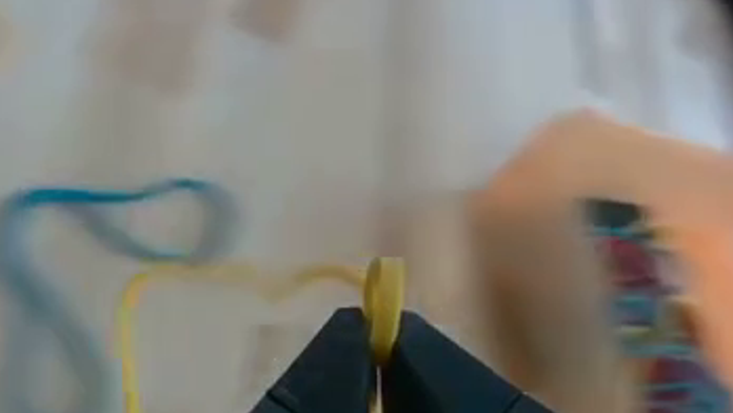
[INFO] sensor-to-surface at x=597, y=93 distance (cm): 44.7
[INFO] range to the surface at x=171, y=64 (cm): 27.3
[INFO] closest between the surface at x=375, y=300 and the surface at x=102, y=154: surface at x=375, y=300
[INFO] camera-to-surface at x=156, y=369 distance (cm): 22.3
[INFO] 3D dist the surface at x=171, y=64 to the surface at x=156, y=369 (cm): 12.2
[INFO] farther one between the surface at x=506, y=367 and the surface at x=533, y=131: surface at x=533, y=131
